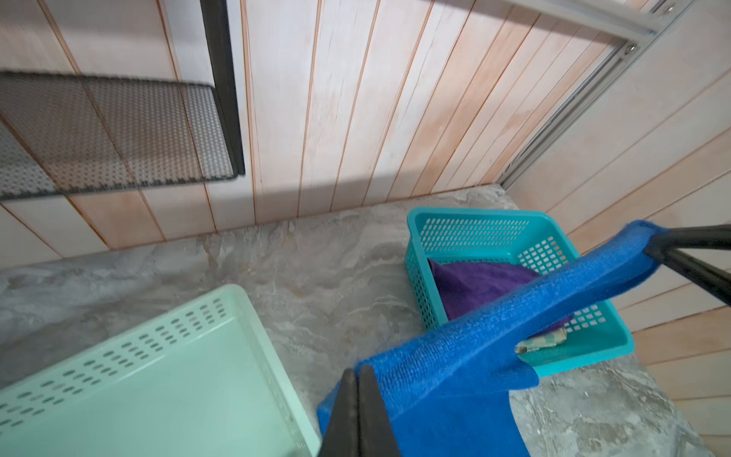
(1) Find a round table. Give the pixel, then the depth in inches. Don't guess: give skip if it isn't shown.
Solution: skip
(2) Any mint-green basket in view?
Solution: yes
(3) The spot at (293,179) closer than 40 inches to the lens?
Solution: yes
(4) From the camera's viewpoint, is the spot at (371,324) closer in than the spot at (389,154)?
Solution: yes
